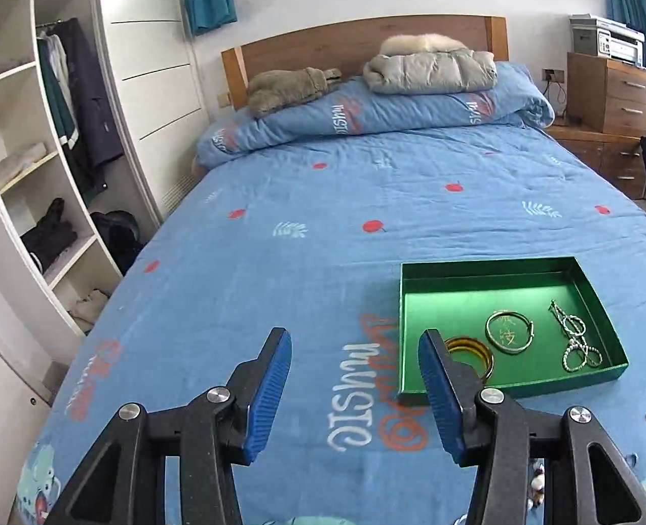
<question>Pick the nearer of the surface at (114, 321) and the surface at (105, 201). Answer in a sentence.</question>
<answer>Between the surface at (114, 321) and the surface at (105, 201), the lens is nearest to the surface at (114, 321).</answer>
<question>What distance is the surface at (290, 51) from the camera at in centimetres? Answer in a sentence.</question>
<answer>The surface at (290, 51) has a depth from the camera of 137.7 cm.</answer>
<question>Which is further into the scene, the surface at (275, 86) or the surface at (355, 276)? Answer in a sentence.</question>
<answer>Comparing the surface at (355, 276) and the surface at (275, 86), the more distant object is the surface at (275, 86).</answer>
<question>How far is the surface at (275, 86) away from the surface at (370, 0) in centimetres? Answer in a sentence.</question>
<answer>The actual distance between the surface at (275, 86) and the surface at (370, 0) is close to 75.7 cm.</answer>
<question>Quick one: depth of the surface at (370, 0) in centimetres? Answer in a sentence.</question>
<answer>The distance between the camera and the surface at (370, 0) comes out to 118.1 cm.</answer>
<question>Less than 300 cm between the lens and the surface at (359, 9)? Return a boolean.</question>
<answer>true</answer>
